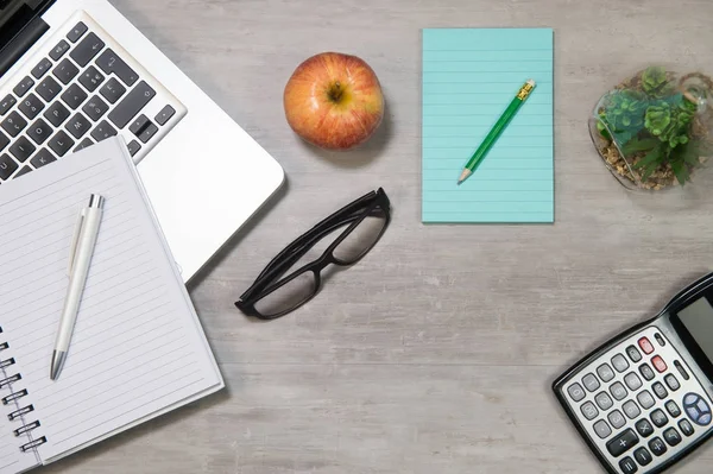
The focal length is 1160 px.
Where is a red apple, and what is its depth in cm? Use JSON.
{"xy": [334, 101], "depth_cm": 85.4}
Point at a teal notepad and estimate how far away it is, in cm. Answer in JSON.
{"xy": [469, 119], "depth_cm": 89.6}
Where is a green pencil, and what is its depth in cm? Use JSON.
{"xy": [497, 130], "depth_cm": 88.7}
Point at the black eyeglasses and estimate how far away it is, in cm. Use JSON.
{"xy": [308, 275], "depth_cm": 90.3}
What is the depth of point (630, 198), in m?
0.890
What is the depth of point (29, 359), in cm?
87.5
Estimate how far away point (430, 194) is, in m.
0.893
